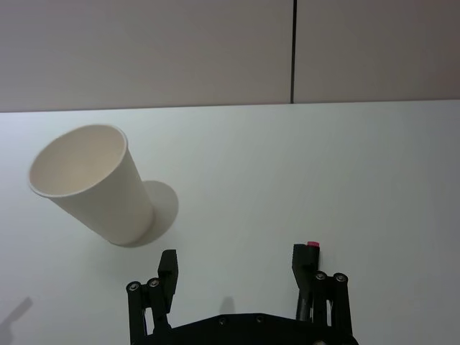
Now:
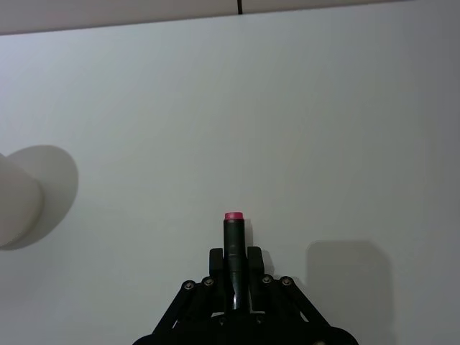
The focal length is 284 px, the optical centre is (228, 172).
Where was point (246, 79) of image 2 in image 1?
[297, 146]
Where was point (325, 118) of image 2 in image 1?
[355, 175]
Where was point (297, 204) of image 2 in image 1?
[336, 232]
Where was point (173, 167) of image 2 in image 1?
[246, 201]
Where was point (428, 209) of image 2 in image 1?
[434, 242]
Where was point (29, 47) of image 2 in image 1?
[144, 117]
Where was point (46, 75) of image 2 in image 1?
[155, 136]
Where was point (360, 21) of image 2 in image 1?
[379, 112]
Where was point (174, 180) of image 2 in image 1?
[246, 210]
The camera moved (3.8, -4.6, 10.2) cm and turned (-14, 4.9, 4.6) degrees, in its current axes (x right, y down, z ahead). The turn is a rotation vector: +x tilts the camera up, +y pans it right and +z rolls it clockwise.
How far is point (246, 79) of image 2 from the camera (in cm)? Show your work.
Same point in image 1: (297, 146)
Lens distortion: small
Corrected for the turn = (297, 146) rotated by (14, -4.9, -4.6) degrees = (270, 69)
Parallax in x = 270 - 246 = 24 px
Pixels from centre = 270 - 228 = 42 px
Depth = (focal length * move right - pixels from centre * move ahead) / parallax = (284 * 3.8 - 42 * 10.2) / 24 = (1079.2 - 428.4) / 24 = 650.8 / 24 = 27.1 cm
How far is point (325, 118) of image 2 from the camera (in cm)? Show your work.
Same point in image 1: (355, 175)
Lens distortion: small
Corrected for the turn = (355, 175) rotated by (14, -4.9, -4.6) degrees = (327, 96)
Parallax in y = 96 - 118 = -22 px
Pixels from centre = 96 - 172 = -76 px
Depth = (focal length * move down - pixels from centre * move ahead) / parallax = (284 * (-4.6) - (-76) * 10.2) / (-22) = (-1306.4 - (-775.2)) / (-22) = -531.2 / (-22) = 24.1 cm
